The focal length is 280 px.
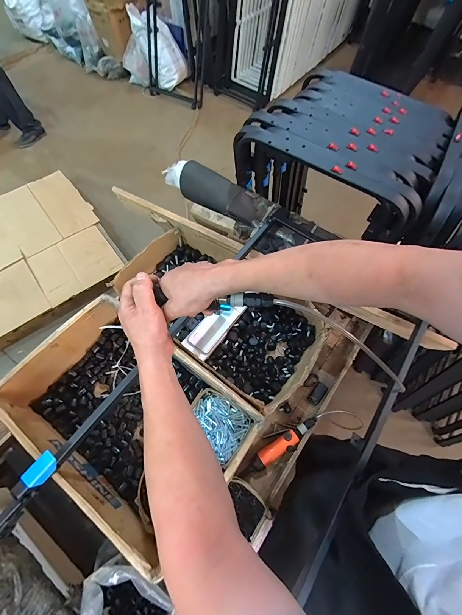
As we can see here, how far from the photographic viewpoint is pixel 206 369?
0.68 meters

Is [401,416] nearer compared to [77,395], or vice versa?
[77,395]

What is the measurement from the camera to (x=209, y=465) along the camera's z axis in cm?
36.0

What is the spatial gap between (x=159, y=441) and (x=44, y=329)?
1.56 metres

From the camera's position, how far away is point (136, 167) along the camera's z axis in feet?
7.52

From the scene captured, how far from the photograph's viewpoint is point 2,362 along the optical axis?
151.0 cm

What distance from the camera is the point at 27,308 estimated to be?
1517mm

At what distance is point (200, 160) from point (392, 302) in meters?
2.40

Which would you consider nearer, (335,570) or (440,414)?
(335,570)

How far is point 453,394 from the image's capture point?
3.762 ft

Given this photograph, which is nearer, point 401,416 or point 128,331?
point 128,331

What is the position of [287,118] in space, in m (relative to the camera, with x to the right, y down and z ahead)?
(0.158, -0.528, 0.775)

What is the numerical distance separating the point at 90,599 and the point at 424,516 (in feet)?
1.87

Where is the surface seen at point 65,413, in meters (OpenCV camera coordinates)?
(-0.426, 0.274, 0.714)

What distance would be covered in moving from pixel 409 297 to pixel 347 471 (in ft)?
1.41

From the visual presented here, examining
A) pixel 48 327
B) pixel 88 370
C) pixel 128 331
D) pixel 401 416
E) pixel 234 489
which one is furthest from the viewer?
pixel 48 327

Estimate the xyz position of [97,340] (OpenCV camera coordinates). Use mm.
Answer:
(-391, 96, 810)

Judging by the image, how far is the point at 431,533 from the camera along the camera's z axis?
285 millimetres

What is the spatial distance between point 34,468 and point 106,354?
349 mm

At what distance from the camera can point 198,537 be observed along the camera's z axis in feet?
0.94

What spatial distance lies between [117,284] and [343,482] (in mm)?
724

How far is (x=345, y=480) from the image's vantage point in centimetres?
54.3

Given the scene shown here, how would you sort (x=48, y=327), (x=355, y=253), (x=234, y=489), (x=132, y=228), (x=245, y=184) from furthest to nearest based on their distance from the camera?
1. (x=132, y=228)
2. (x=48, y=327)
3. (x=245, y=184)
4. (x=234, y=489)
5. (x=355, y=253)
